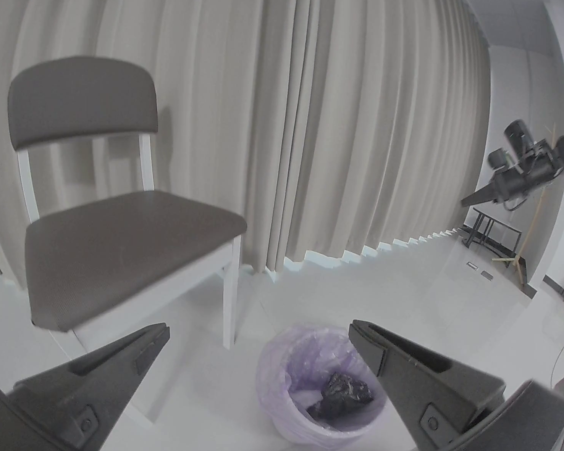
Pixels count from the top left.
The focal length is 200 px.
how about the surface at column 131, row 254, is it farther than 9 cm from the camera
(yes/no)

Yes.

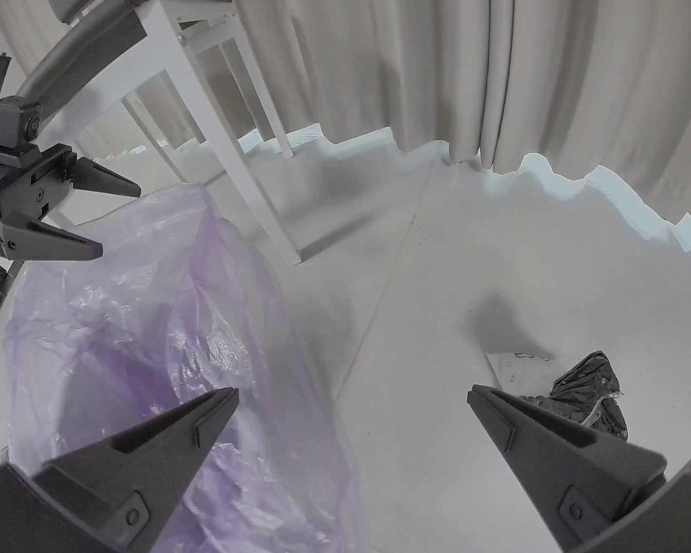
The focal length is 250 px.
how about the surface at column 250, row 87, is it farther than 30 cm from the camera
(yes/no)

Yes.

